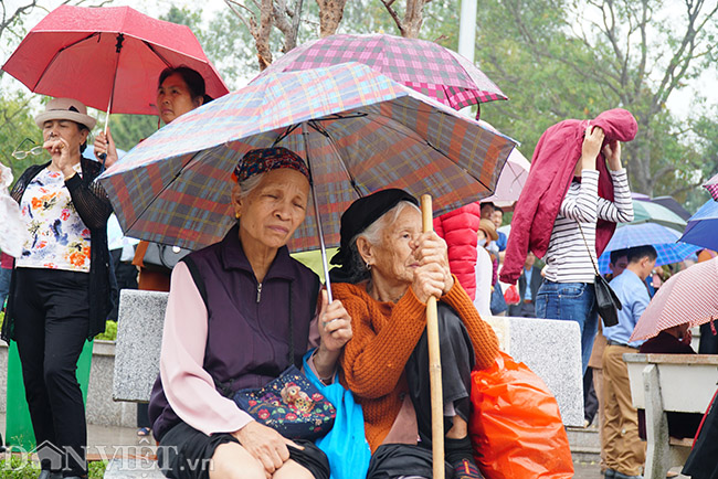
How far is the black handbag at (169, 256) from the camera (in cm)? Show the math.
Endpoints: (148, 245), (190, 252)
True size ≈ 25.1 cm
Apparent size = √((190 - 148)² + (252 - 245)²) = 43 px
Focal length ≈ 880 px
Distance from the camera = focal length · true size / apparent size = 880 · 25.1 / 43 = 513.7 cm
